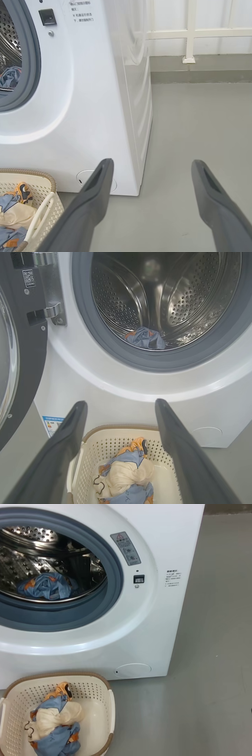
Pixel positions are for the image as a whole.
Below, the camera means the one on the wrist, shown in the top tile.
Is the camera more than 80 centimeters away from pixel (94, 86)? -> no
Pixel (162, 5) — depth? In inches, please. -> 39.6 inches.
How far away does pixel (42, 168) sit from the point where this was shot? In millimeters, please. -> About 535 millimeters from the camera.
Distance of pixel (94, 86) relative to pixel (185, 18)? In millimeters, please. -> Somewhere around 900 millimeters.
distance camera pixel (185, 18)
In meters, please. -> Looks like 1.016 meters.
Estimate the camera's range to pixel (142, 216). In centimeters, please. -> 52.6 centimeters from the camera.
